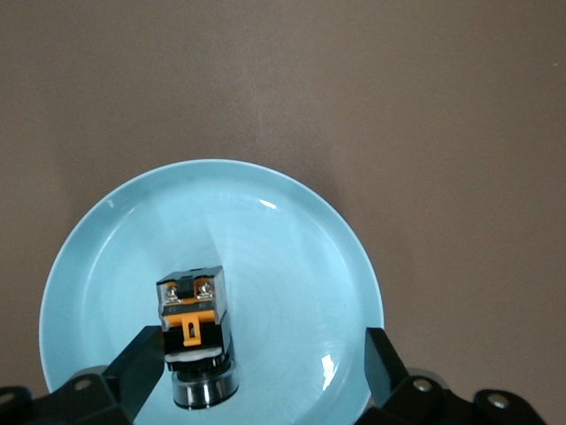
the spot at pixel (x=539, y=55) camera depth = 21.4 centimetres
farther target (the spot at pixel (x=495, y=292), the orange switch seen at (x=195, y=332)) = the spot at pixel (x=495, y=292)
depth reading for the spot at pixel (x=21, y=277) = 19.9 centimetres
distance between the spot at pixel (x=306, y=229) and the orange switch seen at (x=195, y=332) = 8.2 centimetres
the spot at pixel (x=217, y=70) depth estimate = 20.5 centimetres
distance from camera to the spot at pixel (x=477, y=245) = 21.1 centimetres
